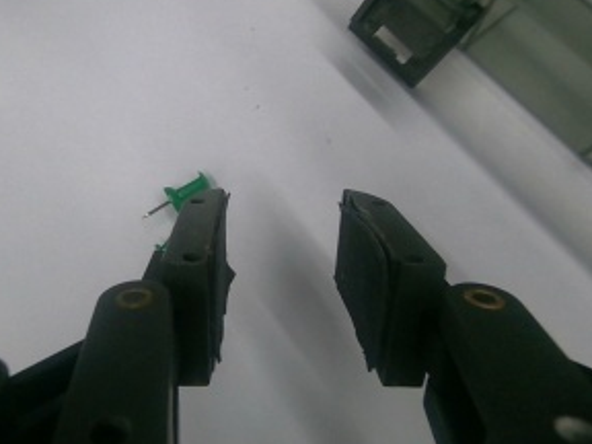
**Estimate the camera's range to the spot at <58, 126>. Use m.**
About 0.143m.

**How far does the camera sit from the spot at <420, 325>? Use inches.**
Looks like 3.0in.

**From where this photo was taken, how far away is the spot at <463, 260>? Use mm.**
I'd say 130mm.

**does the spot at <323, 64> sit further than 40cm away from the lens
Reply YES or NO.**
NO.

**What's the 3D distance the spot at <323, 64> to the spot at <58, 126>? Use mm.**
The distance is about 91mm.

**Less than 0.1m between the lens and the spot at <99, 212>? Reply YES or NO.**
NO.

